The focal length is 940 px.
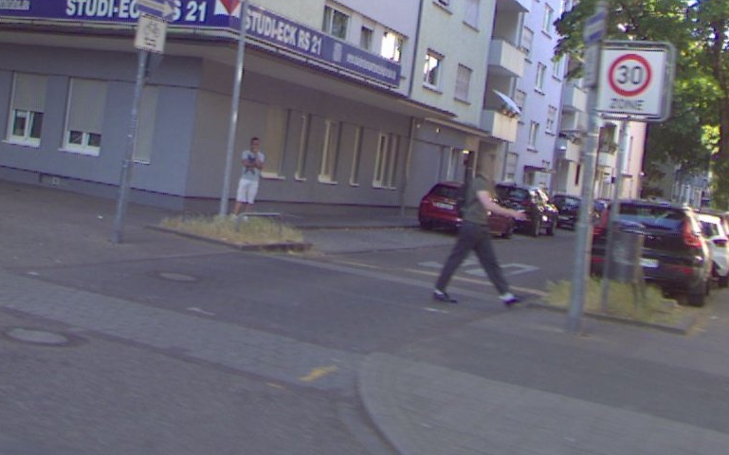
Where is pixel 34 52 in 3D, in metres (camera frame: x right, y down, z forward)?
(-7.58, -3.84, 20.54)

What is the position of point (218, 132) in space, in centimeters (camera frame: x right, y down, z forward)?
(-314, -195, 1984)

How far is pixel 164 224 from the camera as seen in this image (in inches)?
604

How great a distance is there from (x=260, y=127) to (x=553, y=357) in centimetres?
1344

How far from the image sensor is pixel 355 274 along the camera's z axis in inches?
547

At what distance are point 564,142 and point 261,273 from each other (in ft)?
137

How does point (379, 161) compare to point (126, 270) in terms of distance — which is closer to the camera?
point (126, 270)

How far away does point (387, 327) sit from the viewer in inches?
371

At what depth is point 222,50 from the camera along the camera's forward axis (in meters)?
17.5

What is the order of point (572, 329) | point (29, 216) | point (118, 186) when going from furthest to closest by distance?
point (118, 186)
point (29, 216)
point (572, 329)

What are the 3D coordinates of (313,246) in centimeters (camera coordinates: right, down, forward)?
(-94, 33, 1690)

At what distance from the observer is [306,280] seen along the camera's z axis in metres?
12.3

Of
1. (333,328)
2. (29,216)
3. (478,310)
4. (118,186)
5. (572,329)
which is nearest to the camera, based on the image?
(333,328)

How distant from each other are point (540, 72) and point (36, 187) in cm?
3194

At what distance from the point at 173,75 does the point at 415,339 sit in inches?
463

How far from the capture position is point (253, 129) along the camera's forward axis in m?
21.2

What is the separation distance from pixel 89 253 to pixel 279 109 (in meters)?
11.1

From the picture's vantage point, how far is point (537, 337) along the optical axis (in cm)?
1021

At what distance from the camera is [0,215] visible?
14080 mm

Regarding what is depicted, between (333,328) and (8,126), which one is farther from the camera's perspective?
(8,126)

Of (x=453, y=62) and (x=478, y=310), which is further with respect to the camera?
(x=453, y=62)

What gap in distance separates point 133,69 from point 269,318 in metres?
12.0

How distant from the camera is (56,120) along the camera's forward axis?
20.4m
